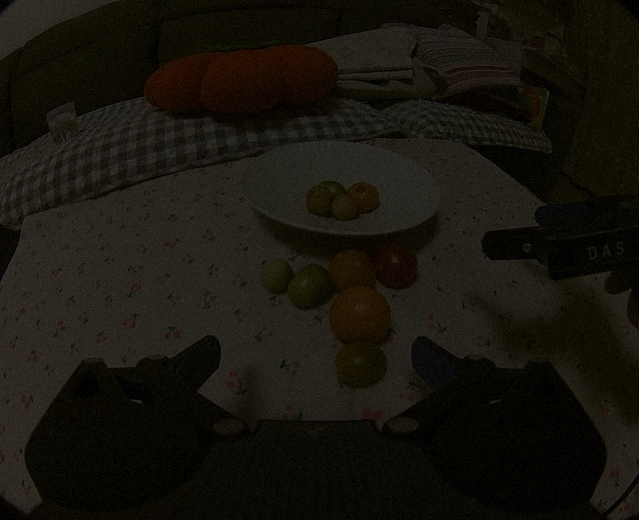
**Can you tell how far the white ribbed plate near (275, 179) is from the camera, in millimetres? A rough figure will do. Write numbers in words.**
three hundred twenty-three millimetres

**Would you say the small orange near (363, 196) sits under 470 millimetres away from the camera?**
yes

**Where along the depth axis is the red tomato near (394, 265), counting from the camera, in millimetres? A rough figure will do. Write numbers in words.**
two hundred thirty-three millimetres

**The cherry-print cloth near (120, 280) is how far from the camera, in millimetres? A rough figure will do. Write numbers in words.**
two hundred thirty-seven millimetres

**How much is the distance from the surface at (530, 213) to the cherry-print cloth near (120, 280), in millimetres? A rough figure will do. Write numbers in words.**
five hundred sixteen millimetres

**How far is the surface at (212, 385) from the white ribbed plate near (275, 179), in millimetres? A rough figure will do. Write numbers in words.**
two hundred thirty-one millimetres

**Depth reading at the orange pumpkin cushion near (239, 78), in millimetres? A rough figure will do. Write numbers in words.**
three hundred fifty-five millimetres

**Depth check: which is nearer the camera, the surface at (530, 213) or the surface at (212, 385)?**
the surface at (212, 385)

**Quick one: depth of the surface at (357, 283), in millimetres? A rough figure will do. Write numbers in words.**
two hundred twenty-three millimetres

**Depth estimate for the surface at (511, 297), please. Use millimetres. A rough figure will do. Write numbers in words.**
two hundred thirty-five millimetres

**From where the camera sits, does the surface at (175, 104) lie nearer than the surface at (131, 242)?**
no

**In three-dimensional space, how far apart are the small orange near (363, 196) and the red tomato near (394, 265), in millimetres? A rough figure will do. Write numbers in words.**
ninety-nine millimetres

